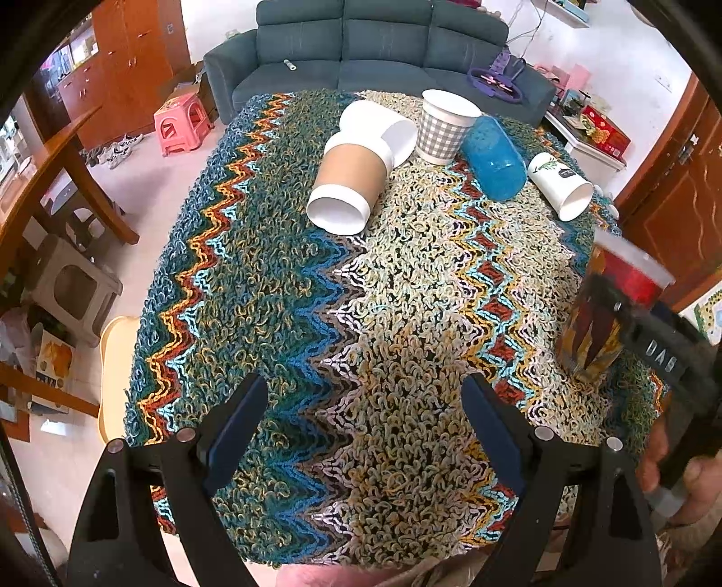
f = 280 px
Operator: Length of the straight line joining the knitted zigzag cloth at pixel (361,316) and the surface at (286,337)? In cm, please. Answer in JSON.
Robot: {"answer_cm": 5.8}
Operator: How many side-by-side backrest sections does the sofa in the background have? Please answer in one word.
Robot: Three
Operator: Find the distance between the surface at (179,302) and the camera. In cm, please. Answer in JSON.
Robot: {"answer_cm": 20.3}
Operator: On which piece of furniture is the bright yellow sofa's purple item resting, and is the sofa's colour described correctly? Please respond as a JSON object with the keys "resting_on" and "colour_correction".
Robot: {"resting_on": "sofa", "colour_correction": "The sofa is not bright yellow; it is a dark bluish grey."}
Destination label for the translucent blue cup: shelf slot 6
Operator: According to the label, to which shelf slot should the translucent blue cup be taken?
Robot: Shelf slot 6
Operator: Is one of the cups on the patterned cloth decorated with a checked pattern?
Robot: Yes, it is.
